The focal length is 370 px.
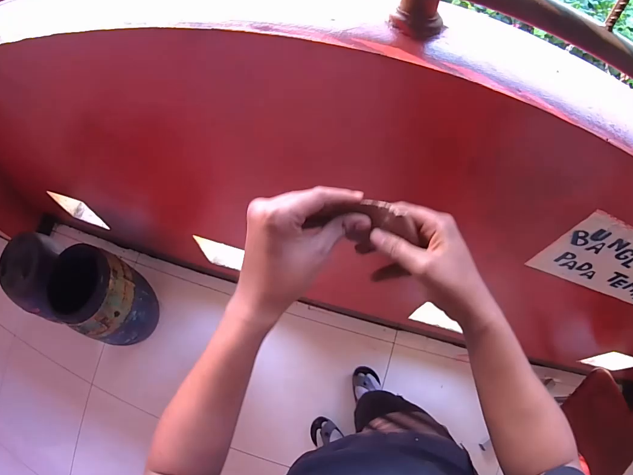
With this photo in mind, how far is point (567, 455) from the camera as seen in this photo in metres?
0.27

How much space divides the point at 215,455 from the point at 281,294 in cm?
19.3

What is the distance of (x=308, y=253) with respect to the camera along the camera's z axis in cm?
32.1

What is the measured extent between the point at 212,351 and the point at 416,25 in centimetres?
41.3

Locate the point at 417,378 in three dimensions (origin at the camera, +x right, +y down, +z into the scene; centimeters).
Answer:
(40.6, 56.7, 138.5)

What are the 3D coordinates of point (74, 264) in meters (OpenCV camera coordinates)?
(-0.817, 0.076, 1.057)

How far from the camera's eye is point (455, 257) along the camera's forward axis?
1.043 feet

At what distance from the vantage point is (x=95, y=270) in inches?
40.77

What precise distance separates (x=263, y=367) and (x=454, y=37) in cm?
130.8

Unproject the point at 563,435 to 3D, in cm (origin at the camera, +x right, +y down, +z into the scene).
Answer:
(25.1, 19.9, 27.7)

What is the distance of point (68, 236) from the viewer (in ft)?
5.30

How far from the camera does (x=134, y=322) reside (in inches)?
48.25

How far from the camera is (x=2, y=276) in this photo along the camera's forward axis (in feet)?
3.46

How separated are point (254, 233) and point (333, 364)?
1.18 meters

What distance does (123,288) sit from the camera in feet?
3.67

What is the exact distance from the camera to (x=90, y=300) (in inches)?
40.25
